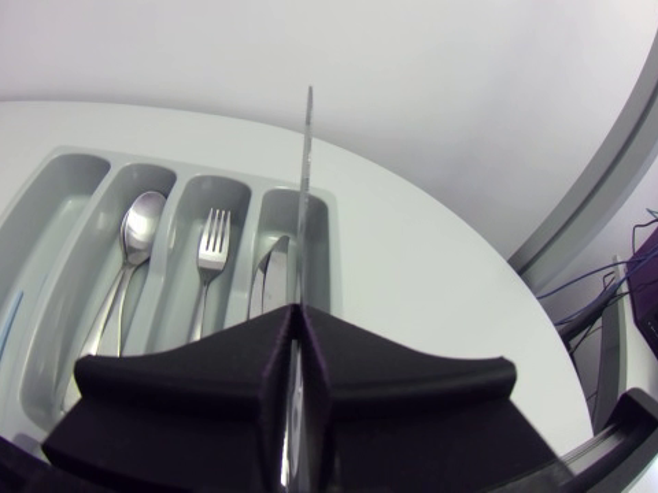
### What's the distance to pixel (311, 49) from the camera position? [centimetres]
About 37.2 cm from the camera.

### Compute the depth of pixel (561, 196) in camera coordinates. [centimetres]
Roughly 59.8 cm from the viewpoint.

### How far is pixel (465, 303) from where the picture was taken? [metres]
Roughly 0.323 m.

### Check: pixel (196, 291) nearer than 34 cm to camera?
yes

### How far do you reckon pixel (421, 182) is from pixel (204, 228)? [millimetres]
Approximately 434 mm.

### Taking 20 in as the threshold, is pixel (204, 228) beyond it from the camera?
no

